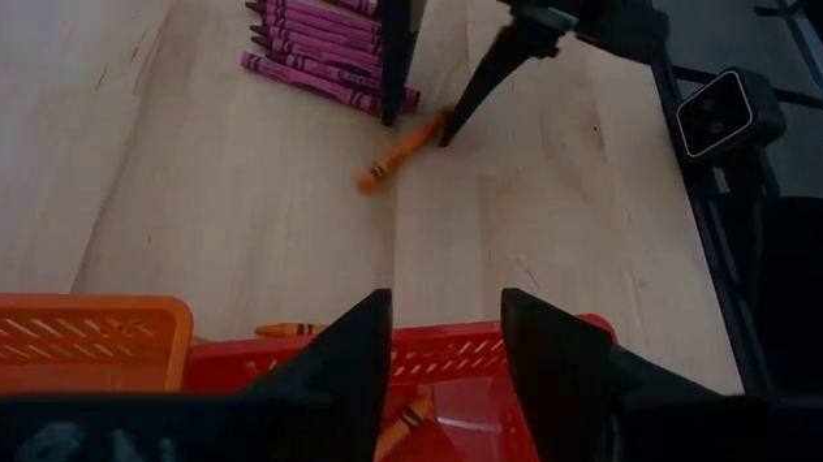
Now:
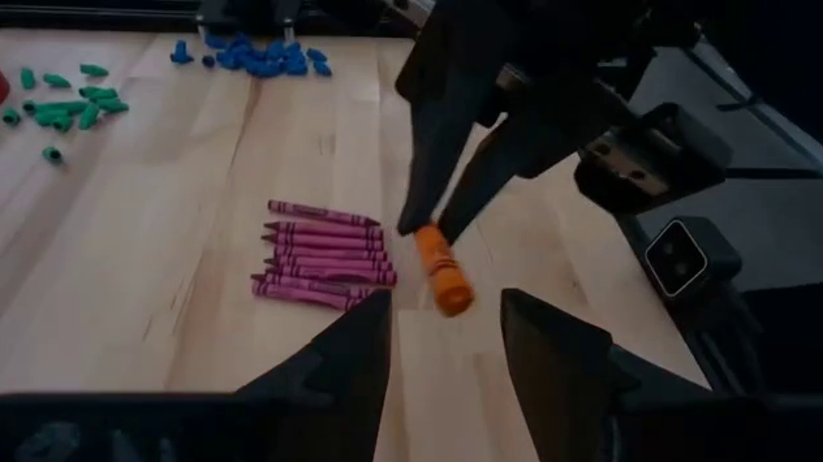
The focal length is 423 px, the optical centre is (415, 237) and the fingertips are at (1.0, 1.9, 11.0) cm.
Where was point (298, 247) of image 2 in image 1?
[292, 22]
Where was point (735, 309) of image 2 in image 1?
[760, 175]
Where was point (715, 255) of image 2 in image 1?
[761, 114]
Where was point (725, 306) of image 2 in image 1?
[750, 172]
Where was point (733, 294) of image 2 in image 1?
[764, 160]
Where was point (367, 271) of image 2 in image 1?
[372, 66]
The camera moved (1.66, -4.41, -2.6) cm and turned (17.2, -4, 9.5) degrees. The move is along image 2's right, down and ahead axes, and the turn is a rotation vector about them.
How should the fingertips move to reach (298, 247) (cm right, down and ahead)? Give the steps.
Match in image 1: (292, 22)
Lens distortion: small
With the camera's turn undone = (292, 22) rotated by (-17.2, 4, -9.5) degrees = (313, 184)
Disparity in y = 184 - 247 = -63 px
Pixels from centre = 184 - 237 = -53 px
Depth = (focal length * move down - pixels from centre * move ahead) / disparity = (423 * (-4.41) - (-53) * (-2.6)) / (-63) = (-1865.43 - 137.8) / (-63) = -2003.23 / (-63) = 31.8 cm
Right of the camera = (x - centre x) * depth / focal length = (298 - 415) * 31.8 / 423 = -8.8 cm
Down from the camera = (y - centre y) * depth / focal length = (247 - 237) * 31.8 / 423 = 0.8 cm
From the fingertips = (right, down, depth) - fingertips = (-8.8, 0.8, 31.8) - (1.0, 1.9, 11.0) = (-9.8, -1.1, 20.8) cm
Between the fingers? no
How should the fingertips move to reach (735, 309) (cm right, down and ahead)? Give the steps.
Match in image 1: (760, 175)
Lens distortion: small
With the camera's turn undone = (760, 175) rotated by (-17.2, 4, -9.5) degrees = (799, 241)
Disparity in y = 241 - 309 = -68 px
Pixels from centre = 241 - 237 = 4 px
Depth = (focal length * move down - pixels from centre * move ahead) / disparity = (423 * (-4.41) - 4 * (-2.6)) / (-68) = (-1865.43 - (-10.4)) / (-68) = -1855.03 / (-68) = 27.3 cm
Right of the camera ≈ 20.9 cm
Down from the camera ≈ 4.7 cm
From the fingertips = (right, down, depth) - fingertips = (20.9, 4.7, 27.3) - (1.0, 1.9, 11.0) = (19.9, 2.8, 16.3) cm
Between the fingers? no
